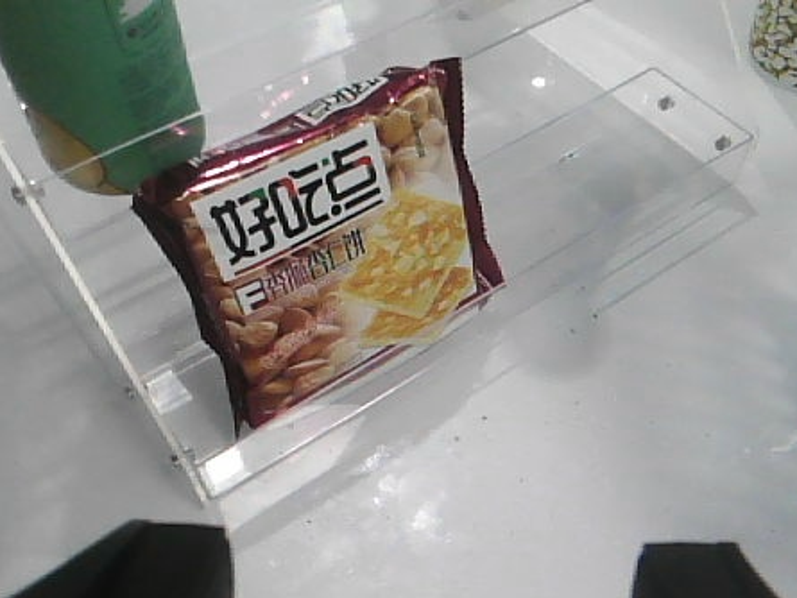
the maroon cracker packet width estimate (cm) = 13.2
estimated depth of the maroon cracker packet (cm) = 35.3
